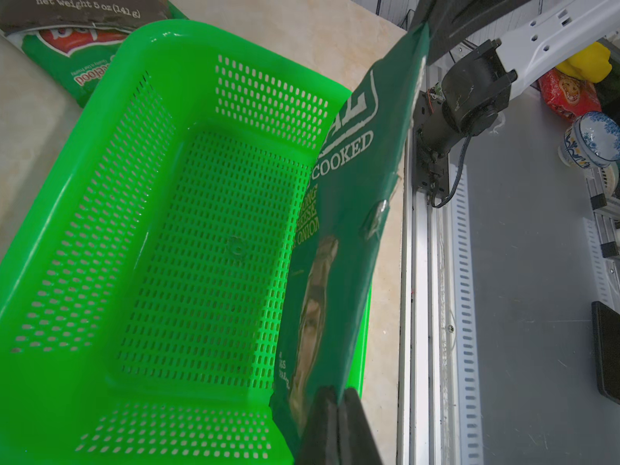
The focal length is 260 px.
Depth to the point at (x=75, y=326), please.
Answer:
That's 22 cm.
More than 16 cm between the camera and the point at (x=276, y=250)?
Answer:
yes
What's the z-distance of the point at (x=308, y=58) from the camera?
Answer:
Somewhere near 44 cm.
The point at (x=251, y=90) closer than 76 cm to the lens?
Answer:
yes
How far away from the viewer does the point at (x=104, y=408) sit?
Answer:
It's 22 cm away.
